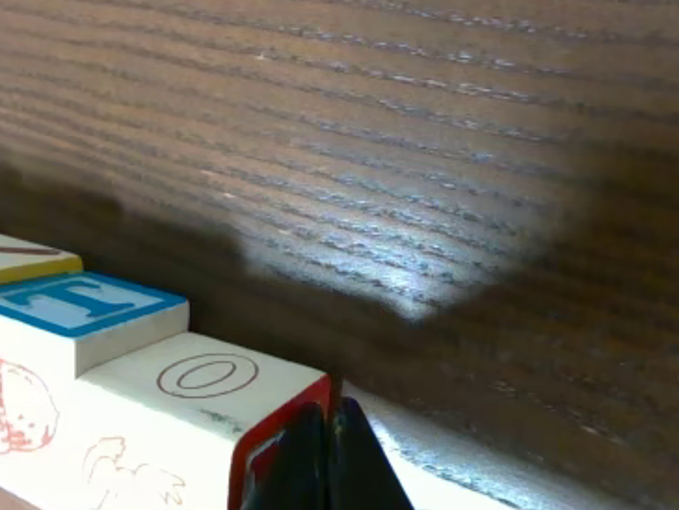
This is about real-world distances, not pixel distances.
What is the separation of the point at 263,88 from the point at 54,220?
6.1cm

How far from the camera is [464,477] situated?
0.105 m

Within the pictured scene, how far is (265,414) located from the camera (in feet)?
0.295

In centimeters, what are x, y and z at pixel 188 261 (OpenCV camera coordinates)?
(-3.1, 0.1, 12.2)

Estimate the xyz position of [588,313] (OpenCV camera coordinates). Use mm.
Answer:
(38, 9, 94)

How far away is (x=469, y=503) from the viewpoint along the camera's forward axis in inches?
4.15

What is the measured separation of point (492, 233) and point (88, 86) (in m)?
0.090

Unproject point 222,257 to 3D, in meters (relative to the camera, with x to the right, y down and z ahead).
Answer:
(-0.023, 0.000, 0.118)

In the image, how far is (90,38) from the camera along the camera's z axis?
0.408 feet

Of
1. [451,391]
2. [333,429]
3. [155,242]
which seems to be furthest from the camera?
[155,242]

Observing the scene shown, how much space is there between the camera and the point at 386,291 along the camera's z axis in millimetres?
106

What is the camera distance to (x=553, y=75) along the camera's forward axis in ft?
0.298

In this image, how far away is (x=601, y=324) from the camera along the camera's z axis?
93mm

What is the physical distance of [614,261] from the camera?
0.300 ft

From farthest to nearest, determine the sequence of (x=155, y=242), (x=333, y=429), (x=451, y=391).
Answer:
1. (x=155, y=242)
2. (x=451, y=391)
3. (x=333, y=429)

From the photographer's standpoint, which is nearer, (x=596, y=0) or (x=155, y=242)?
(x=596, y=0)

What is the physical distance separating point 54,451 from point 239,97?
0.068m

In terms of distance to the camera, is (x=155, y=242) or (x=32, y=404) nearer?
(x=32, y=404)

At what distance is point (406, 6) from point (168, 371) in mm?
72

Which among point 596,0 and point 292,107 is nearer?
point 596,0

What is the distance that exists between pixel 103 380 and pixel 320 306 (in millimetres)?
39

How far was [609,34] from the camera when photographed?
0.286 ft

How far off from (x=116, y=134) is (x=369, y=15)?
0.195 ft
